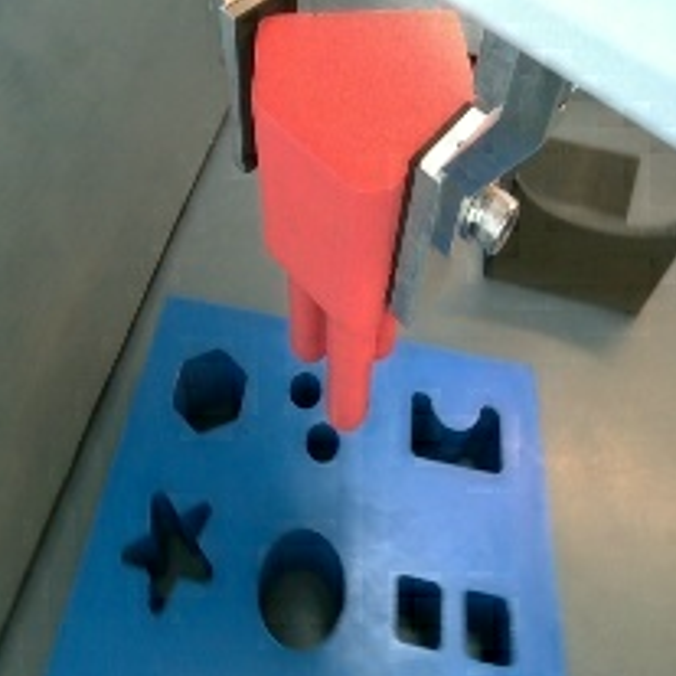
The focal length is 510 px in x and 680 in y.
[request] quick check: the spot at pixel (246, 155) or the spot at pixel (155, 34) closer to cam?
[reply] spot at pixel (246, 155)
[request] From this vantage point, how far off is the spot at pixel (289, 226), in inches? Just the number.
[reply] 5.7
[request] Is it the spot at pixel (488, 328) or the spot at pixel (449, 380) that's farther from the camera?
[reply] spot at pixel (488, 328)
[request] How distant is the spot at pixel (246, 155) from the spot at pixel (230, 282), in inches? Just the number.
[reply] 9.3
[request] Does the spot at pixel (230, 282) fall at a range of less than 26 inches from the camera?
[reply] yes
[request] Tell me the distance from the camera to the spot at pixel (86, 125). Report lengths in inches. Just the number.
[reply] 13.6
